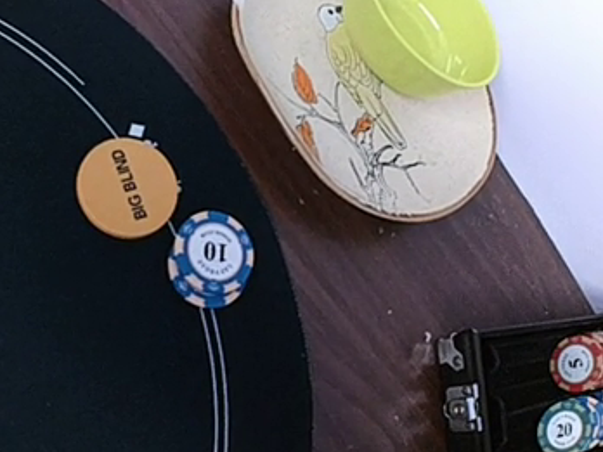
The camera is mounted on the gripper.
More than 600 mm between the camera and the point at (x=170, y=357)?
No.

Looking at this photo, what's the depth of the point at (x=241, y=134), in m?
~0.312 m.

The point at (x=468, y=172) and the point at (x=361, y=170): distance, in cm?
~8.2 cm.

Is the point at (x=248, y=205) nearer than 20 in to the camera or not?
Yes.

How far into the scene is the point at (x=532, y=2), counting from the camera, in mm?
~356 mm.

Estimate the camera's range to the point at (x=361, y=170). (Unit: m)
~0.333 m.

